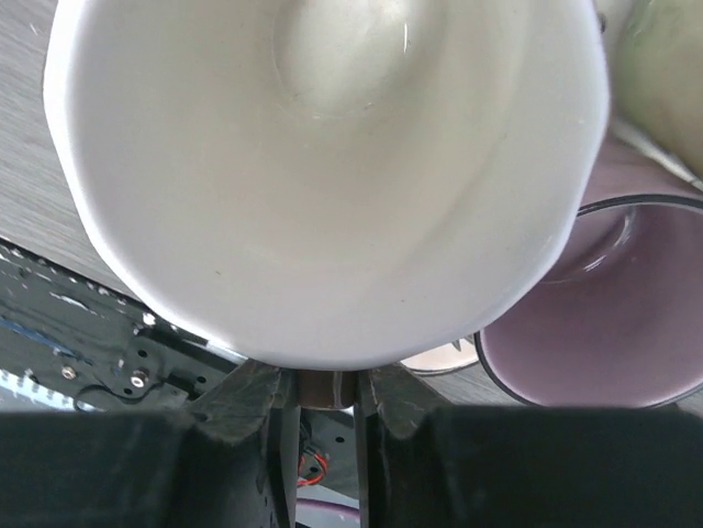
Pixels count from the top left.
- pixel (569,378) depth (from camera) (inches): 7.4
- distance camera to pixel (190,40) (inches): 4.0
- pixel (8,282) depth (from camera) (inches): 11.2
- deeper of pixel (594,47) and pixel (664,349): pixel (664,349)
- pixel (481,212) range from camera (inches): 4.0
- pixel (192,275) depth (from camera) (inches): 3.7
